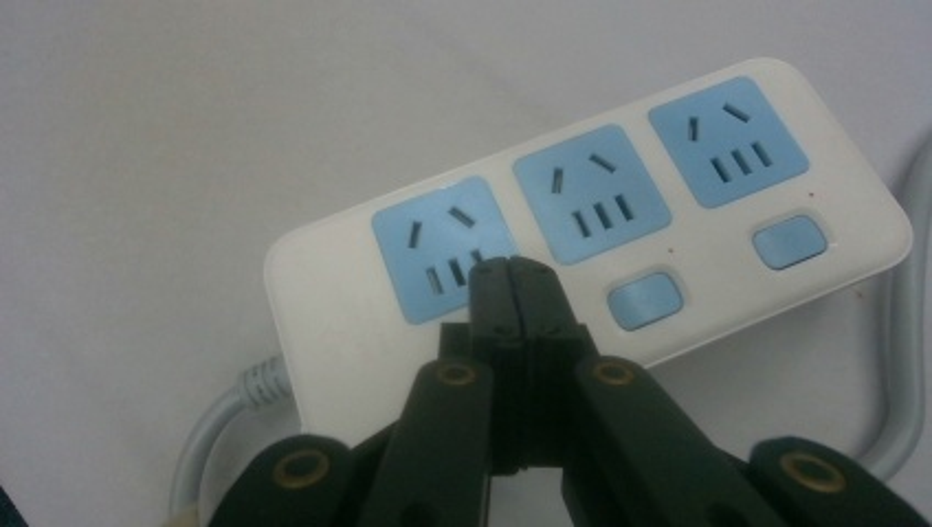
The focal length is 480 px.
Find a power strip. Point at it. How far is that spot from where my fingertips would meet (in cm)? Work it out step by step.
Where the fingertips would meet: pixel (503, 291), depth ≈ 11.2 cm
Power strip: pixel (704, 207), depth ≈ 12.7 cm
Ahead = object depth - fingertip depth = 12.7 - 11.2 = 1.5 cm
Right of the fingertips ≈ 5.5 cm
Down from the fingertips ≈ -2.1 cm
Total distance = √(ahead² + right² + down²) = √(1.5² + 5.5² + (-2.1)²) = 6.1 cm
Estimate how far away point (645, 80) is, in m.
0.174
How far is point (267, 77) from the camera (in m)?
0.183
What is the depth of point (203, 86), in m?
0.183
